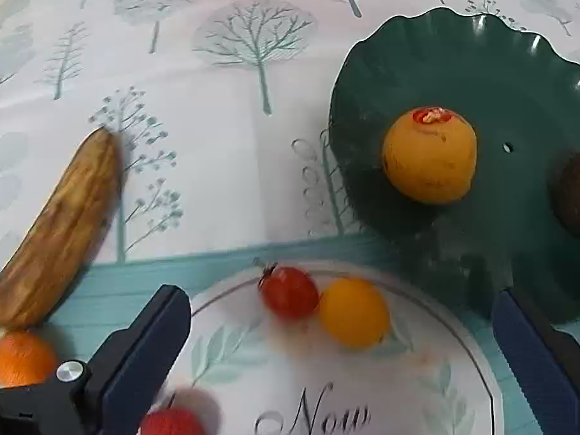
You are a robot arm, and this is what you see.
Q: If the tomato at x=287, y=290 and the brown banana exchange spots in this image, where does the tomato at x=287, y=290 sit relative to the brown banana, right or left?
A: left
Q: If the image were flipped so that left becomes right, which side of the tomato at x=287, y=290 would the brown banana be on, right or left?
A: right
Q: Ranking the objects by how close they appear to the image's bottom edge, closest first, does the orange at x=21, y=356 rank above the brown banana?
A: yes
